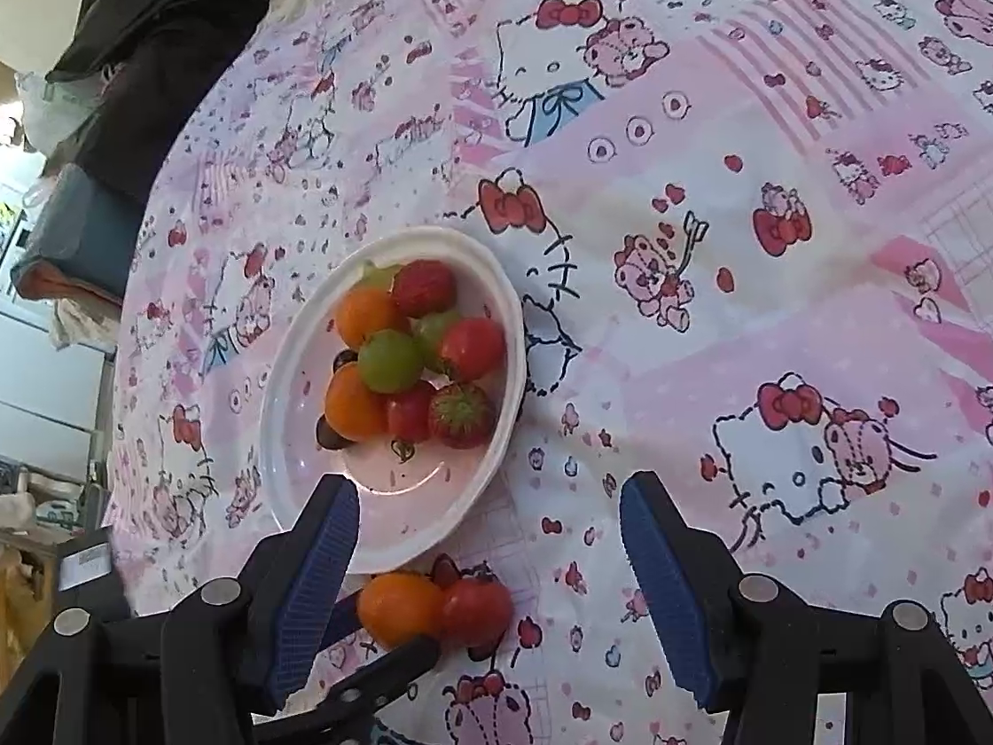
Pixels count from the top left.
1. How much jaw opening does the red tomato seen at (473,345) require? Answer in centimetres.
3.0 centimetres
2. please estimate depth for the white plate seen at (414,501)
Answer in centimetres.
27.6 centimetres
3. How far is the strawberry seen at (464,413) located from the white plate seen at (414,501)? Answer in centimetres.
6.5 centimetres
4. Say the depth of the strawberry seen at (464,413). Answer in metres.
0.246 metres
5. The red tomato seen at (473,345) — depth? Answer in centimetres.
25.2 centimetres
